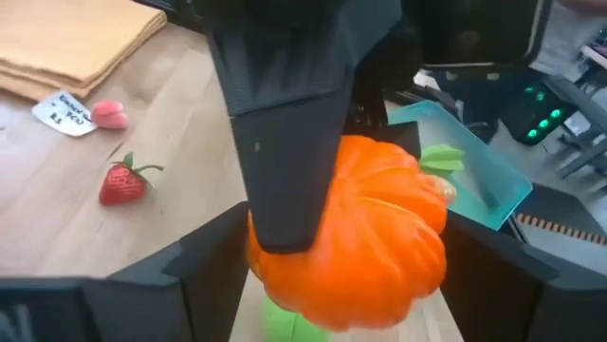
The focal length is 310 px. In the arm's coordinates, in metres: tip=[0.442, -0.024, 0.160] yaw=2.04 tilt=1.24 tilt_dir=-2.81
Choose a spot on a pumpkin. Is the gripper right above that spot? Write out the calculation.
Pumpkin: pixel (360, 237)
Going straight down, the gripper lands at: (332, 220)
Offset right in the picture: about -0.004 m
Offset up in the picture: about -0.023 m
Picture right, in the arm's axes = (cos(yaw), sin(yaw)) = (cos(2.04), sin(2.04)) = (-0.452, 0.892)
Picture up, in the arm's axes = (-sin(yaw), cos(yaw)) = (-0.892, -0.452)
Move = offset right * picture right + offset up * picture up = -0.004 * (-0.452, 0.892) + (-0.023) * (-0.892, -0.452) = (0.022, 0.007) m
Goal = tip + move = (0.442, -0.024) + (0.022, 0.007) = (0.464, -0.017) m
Distance to move = sqrt(0.022^2 + 0.007^2) = 0.023 m
Lined up (within 0.02 m)? 0.023 >= 0.02, so no
